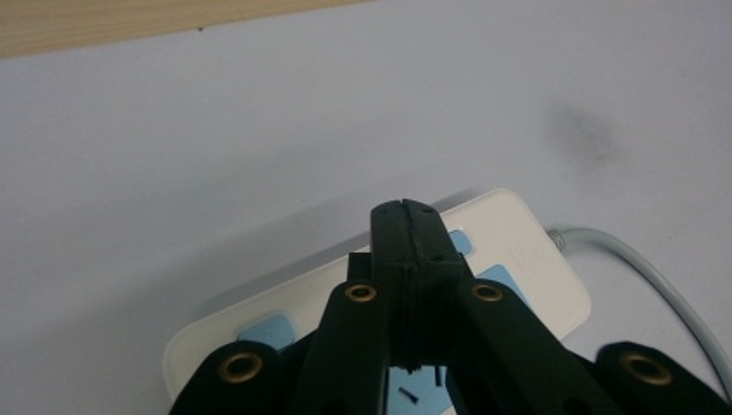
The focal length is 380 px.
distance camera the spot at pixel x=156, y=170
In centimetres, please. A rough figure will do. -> 18cm
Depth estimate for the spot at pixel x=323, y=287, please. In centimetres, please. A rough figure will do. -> 14cm
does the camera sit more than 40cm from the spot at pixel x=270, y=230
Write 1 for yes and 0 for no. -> 0
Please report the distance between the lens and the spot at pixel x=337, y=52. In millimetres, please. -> 242mm
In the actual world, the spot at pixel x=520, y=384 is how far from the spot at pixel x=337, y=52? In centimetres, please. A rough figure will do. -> 23cm
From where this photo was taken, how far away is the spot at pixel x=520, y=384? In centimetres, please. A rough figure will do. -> 5cm
